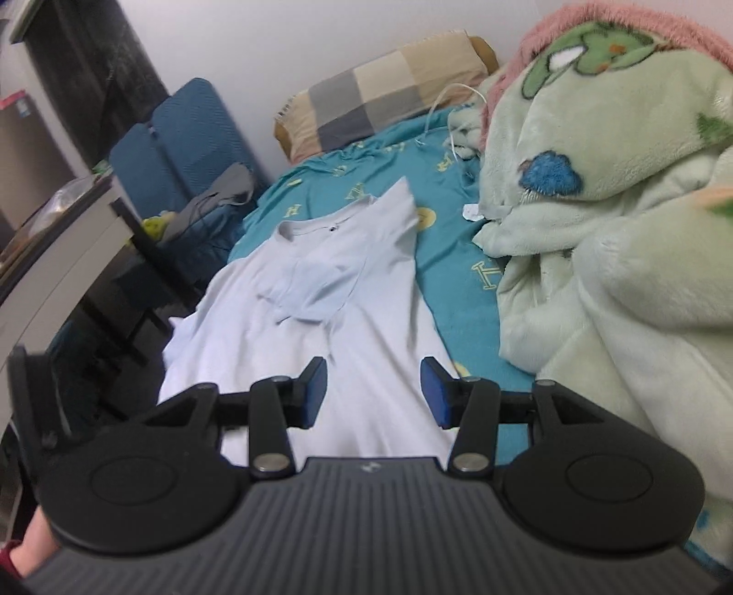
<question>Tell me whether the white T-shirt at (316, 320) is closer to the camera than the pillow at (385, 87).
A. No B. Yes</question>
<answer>B.</answer>
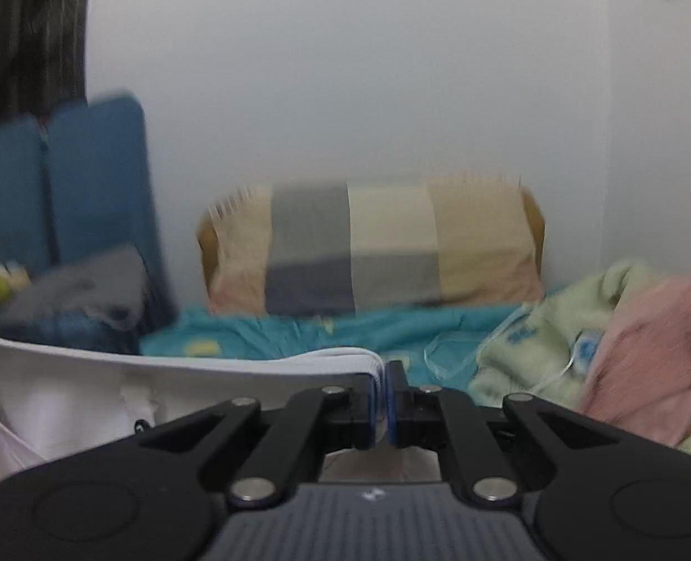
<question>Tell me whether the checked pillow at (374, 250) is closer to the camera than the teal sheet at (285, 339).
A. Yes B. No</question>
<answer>B.</answer>
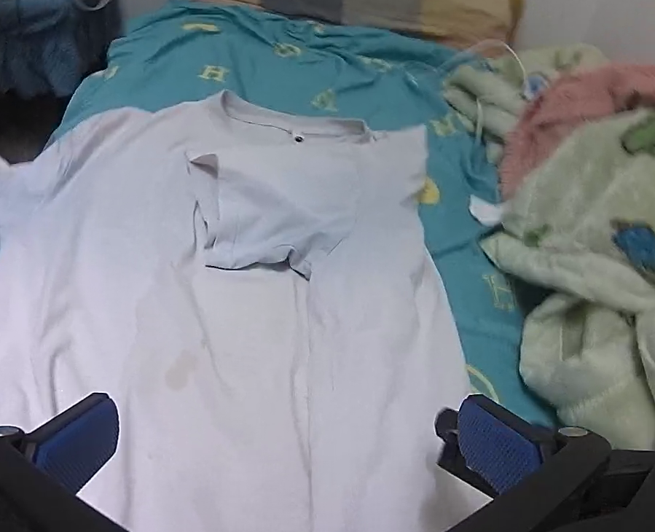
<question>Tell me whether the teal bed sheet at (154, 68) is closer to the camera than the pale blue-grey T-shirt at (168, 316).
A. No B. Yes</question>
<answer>A.</answer>
